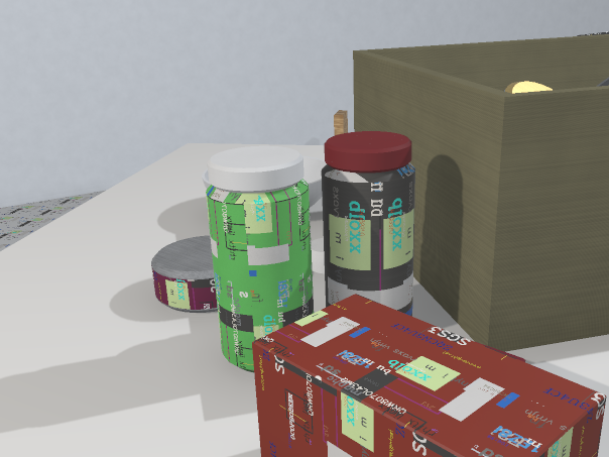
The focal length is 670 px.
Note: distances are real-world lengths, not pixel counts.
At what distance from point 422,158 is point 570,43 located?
29.5 centimetres

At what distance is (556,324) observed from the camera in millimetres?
451

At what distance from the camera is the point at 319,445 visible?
0.294m

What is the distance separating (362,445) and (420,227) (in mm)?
291

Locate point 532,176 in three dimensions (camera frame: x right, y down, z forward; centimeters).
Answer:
(13.9, -3.2, 40.9)

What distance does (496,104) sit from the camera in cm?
39.8

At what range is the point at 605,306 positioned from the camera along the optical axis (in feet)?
1.494

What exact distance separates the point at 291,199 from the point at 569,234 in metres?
0.181

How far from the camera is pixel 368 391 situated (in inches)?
10.60

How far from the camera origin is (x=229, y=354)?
437 mm

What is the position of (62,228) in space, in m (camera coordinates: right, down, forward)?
(-0.258, 0.000, 0.722)

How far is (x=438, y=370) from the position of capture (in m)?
0.282

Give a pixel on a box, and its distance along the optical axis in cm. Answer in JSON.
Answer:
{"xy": [422, 436], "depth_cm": 24.2}

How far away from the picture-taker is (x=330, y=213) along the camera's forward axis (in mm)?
444

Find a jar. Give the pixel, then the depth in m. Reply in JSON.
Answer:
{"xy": [369, 218], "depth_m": 0.430}

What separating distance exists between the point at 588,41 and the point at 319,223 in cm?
33.9
